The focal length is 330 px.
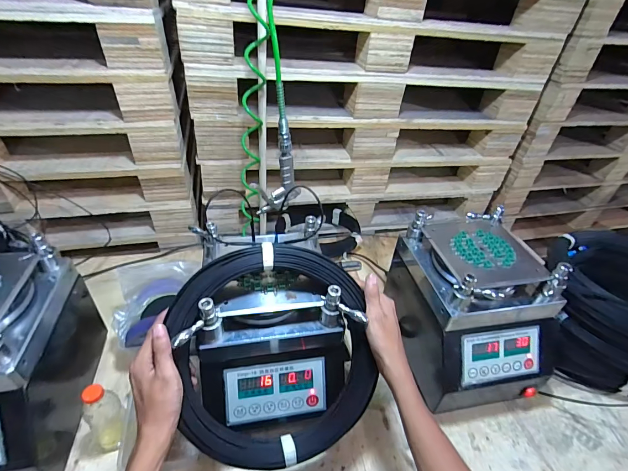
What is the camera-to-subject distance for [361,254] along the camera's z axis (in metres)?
0.992

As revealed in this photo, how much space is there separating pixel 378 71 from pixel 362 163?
257 mm

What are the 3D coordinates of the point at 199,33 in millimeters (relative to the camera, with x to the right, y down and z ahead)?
(-256, -450, 746)

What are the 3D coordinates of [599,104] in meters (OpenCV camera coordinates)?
(1.118, -0.514, 1.309)

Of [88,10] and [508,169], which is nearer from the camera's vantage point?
[88,10]

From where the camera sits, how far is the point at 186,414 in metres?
0.445

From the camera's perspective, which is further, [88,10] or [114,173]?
[114,173]

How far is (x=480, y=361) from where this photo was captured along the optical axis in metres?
0.584

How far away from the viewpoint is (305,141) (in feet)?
3.484

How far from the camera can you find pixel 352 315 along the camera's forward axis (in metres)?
0.482

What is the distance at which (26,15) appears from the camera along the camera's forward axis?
669 mm

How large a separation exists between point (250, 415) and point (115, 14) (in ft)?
2.738

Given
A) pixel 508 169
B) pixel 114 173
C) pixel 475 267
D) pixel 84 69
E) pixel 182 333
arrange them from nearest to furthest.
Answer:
pixel 182 333
pixel 475 267
pixel 84 69
pixel 114 173
pixel 508 169

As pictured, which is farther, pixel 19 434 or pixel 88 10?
pixel 88 10

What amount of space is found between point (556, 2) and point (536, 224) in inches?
38.49

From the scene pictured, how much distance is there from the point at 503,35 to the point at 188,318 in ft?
3.307

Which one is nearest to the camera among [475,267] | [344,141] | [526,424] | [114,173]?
[475,267]

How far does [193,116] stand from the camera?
33.58 inches

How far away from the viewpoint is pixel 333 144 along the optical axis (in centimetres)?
111.6

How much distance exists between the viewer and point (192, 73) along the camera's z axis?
792 millimetres

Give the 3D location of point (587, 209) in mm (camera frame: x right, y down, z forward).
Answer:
(1158, -109, 1412)

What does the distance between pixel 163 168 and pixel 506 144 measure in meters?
1.079

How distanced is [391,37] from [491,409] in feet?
2.867
